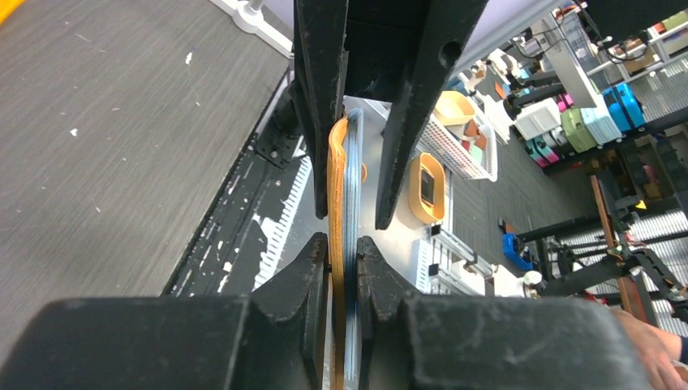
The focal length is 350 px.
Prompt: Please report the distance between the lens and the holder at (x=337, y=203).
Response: around 113 millimeters

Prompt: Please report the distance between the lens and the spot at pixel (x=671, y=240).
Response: around 3057 millimeters

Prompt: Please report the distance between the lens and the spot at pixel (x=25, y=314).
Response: around 352 millimeters

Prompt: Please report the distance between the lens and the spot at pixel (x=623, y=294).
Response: around 2206 millimeters

